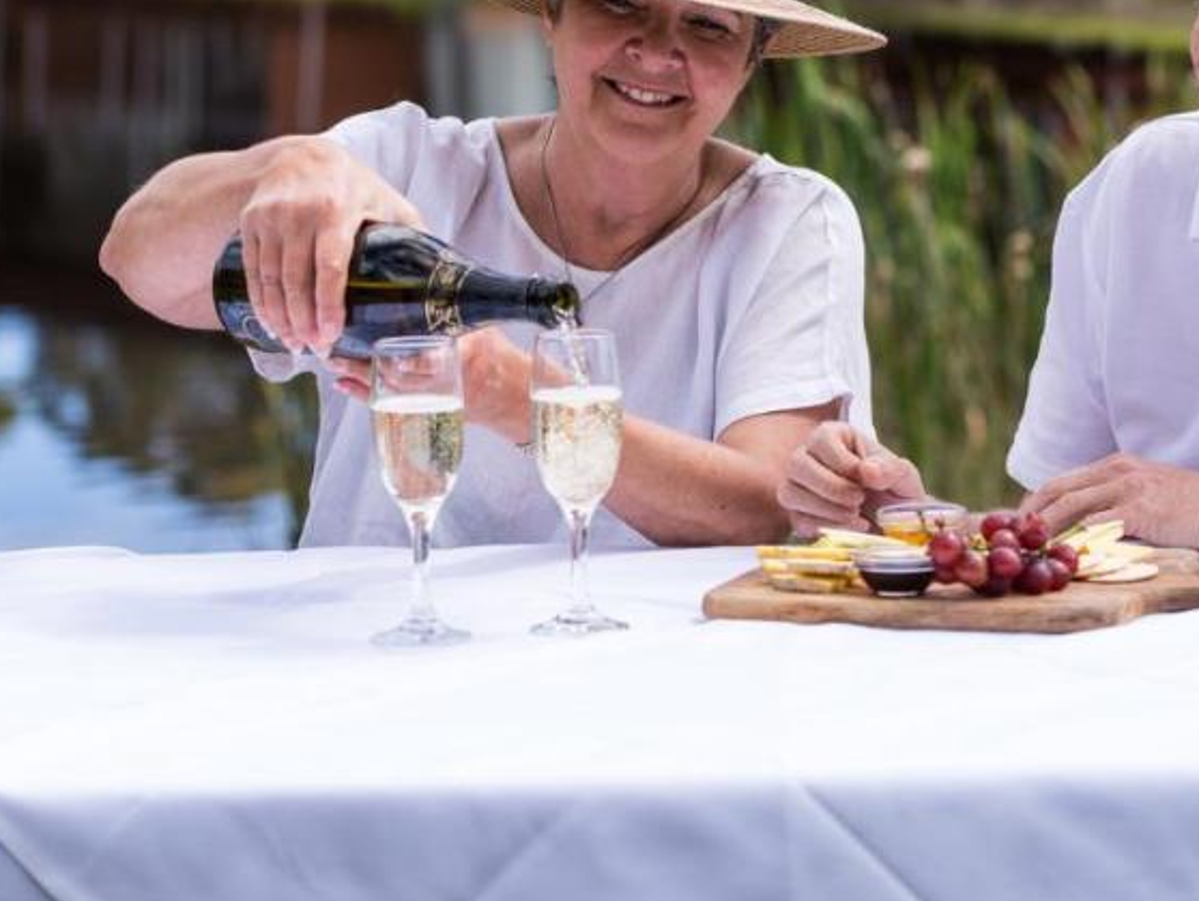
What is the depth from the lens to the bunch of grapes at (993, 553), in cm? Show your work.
Edges: (929, 558), (1077, 552)
Physical span across the view ≈ 10.6 cm
Apparent span = √((1077 − 929)² + (558 − 552)²) = 148 px
Focal length ≈ 3670 px
Distance = focal length × physical span ÷ apparent span = 3670 × 10.6 ÷ 148 = 262.9 cm
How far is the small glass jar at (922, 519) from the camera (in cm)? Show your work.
Edges: (876, 529), (969, 516)
Physical span across the view ≈ 7.4 cm
Apparent span = √((969 − 876)² + (529 − 516)²) = 94 px
Distance = focal length × physical span ÷ apparent span = 3670 × 7.4 ÷ 94 = 288.9 cm
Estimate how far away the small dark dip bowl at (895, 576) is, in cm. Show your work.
Edges: (856, 572), (935, 573)
Physical span across the view ≈ 5.7 cm
Apparent span = √((935 − 856)² + (573 − 572)²) = 79 px
Distance = focal length × physical span ÷ apparent span = 3670 × 5.7 ÷ 79 = 264.8 cm
